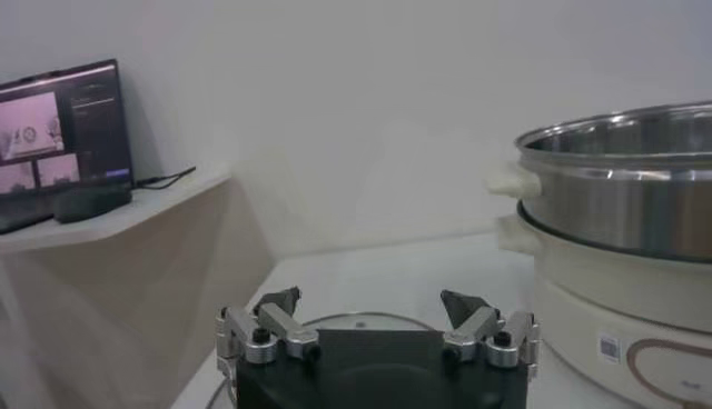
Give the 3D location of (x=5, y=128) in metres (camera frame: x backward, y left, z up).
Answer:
(-0.738, 0.718, 0.158)

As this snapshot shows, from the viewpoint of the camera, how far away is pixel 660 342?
0.27 meters

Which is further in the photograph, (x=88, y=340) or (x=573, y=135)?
(x=88, y=340)

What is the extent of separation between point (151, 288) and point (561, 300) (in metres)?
0.84

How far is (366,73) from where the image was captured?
0.67m

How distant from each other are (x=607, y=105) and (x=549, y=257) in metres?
0.45

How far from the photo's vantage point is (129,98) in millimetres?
735

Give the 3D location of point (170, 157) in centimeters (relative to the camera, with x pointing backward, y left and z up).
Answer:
(-75.7, 38.9, 10.1)

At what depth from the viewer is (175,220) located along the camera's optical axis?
0.79 m

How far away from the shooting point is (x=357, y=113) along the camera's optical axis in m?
0.69

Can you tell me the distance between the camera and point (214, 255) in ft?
2.64

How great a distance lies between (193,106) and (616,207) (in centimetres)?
72.0

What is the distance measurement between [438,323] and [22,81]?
90.7 cm

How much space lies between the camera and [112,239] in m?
0.82

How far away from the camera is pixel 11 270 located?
0.88m

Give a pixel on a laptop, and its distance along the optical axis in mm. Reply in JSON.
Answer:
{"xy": [55, 128], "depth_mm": 720}

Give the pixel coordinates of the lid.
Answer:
(367,323)

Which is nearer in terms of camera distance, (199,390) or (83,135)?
(199,390)

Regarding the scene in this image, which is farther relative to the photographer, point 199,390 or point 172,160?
point 172,160
